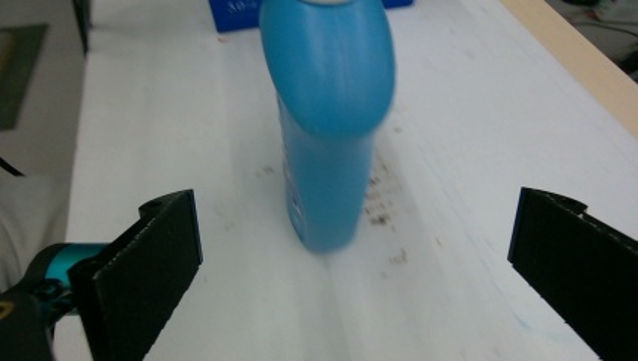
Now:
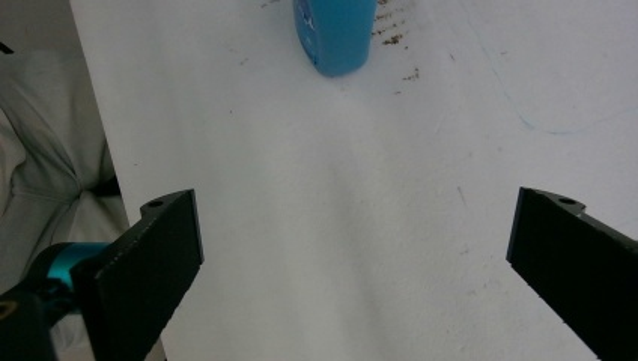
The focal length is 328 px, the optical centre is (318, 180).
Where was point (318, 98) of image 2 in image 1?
[300, 273]
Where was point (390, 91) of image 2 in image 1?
[376, 272]
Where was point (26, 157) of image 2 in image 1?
out of view
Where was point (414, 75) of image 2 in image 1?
[401, 259]
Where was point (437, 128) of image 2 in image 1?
[426, 319]
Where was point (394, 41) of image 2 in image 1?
[382, 221]
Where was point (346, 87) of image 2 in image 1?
[331, 264]
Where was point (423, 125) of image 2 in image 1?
[411, 314]
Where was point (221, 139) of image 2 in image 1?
[189, 309]
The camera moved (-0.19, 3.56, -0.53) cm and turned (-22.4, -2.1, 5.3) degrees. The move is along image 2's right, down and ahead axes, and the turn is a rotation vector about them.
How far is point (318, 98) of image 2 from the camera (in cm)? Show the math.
Same point in image 1: (300, 273)
Lens distortion: small
Corrected for the turn = (300, 273) rotated by (22.4, 2.1, -5.3) degrees = (315, 143)
Disparity in y = 143 − 98 = 45 px
Pixels from centre = 143 − 180 = -37 px
Depth = (focal length × move down − pixels from centre × move ahead) / disparity = (328 × 3.56 − (-37) × (-0.53)) / 45 = (1167.68 − 19.61) / 45 = 1148.07 / 45 = 25.5 cm
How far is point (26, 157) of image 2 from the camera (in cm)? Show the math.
Same point in image 1: out of view, so can't triangulate
Estimated depth ≈ 38.0 cm
